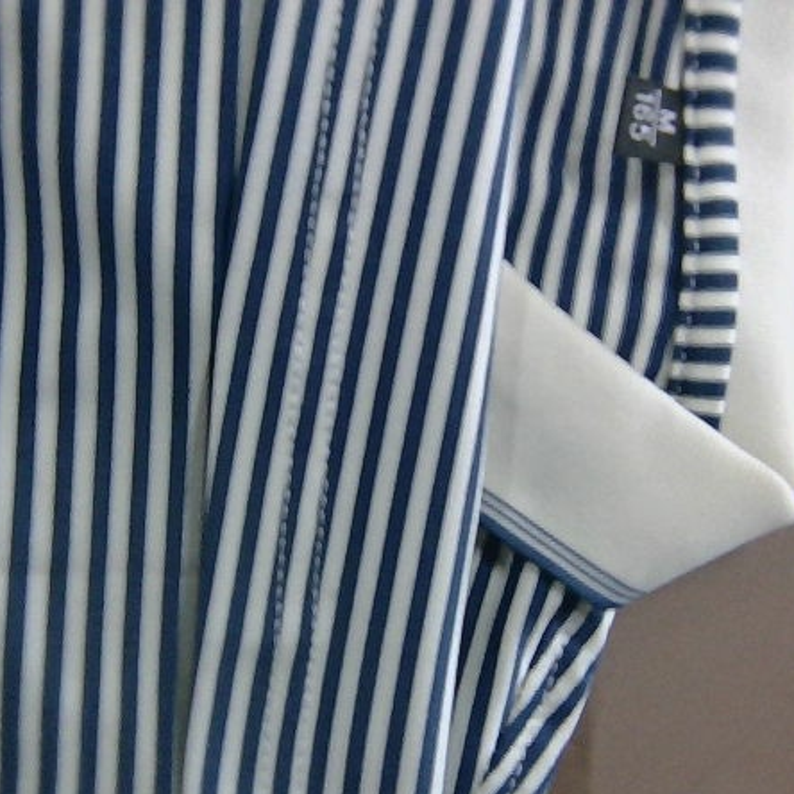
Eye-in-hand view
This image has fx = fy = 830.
<question>Would the small black label at pixel (x=650, y=133) sit on the right once the photo is rotated through 180 degrees?</question>
<answer>No</answer>
<question>Where should a robot be, left or right of the shirt at pixel (x=263, y=374), to push it away from the side edge of the picture it's nearest?</question>
<answer>Left</answer>
<question>With pixel columns counted from the left edge, is the shirt at pixel (x=263, y=374)'s column minus the centre column negative or positive?</question>
<answer>Negative</answer>
